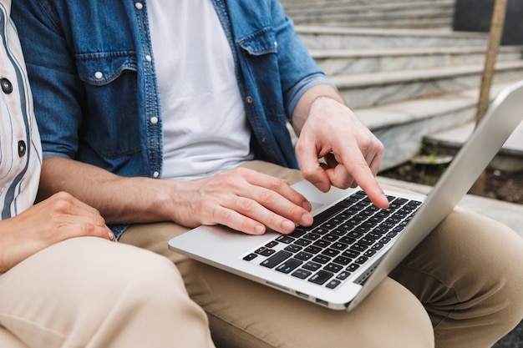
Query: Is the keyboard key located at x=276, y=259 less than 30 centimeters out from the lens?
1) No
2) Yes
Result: 1
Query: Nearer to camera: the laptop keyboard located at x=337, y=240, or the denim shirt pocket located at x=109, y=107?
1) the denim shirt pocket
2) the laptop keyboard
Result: 2
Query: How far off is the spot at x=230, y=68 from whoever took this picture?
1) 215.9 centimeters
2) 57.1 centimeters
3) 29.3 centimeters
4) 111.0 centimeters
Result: 4
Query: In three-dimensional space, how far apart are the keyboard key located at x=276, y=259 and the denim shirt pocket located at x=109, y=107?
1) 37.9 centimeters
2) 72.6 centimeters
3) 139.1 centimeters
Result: 1
